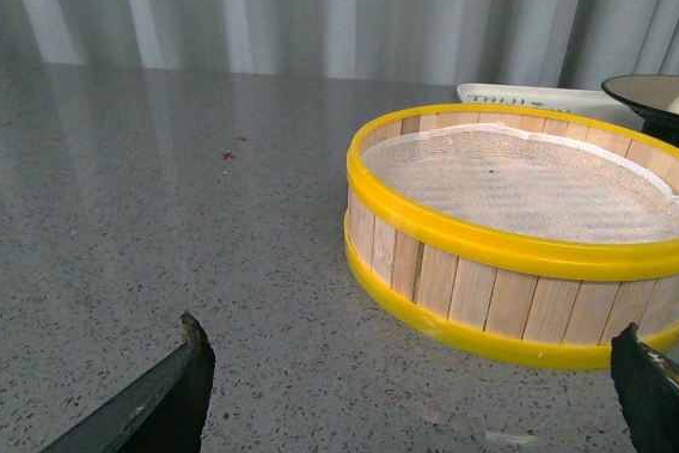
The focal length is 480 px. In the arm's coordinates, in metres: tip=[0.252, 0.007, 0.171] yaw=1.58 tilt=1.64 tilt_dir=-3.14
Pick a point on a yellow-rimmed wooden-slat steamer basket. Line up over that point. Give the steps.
Yellow-rimmed wooden-slat steamer basket: at (505, 297)
Where the gripper would land: below the image
Error right in the image: about 0.054 m
Error up in the image: about 0.096 m
Image right, in the arm's axes = (cos(yaw), sin(yaw)) = (cos(1.58), sin(1.58)) = (-0.009, 1.000)
Image up, in the arm's axes = (-sin(yaw), cos(yaw)) = (-1.000, -0.009)
Move = error right * image right + error up * image up = 0.054 * (-0.009, 1.000) + 0.096 * (-1.000, -0.009) = (-0.096, 0.053) m
Target = tip + move = (0.252, 0.007) + (-0.096, 0.053) = (0.156, 0.060) m
Distance to move = sqrt((-0.096)^2 + 0.053^2) = 0.110 m
Lined up already (within 0.02 m)? 0.110 >= 0.02, so no
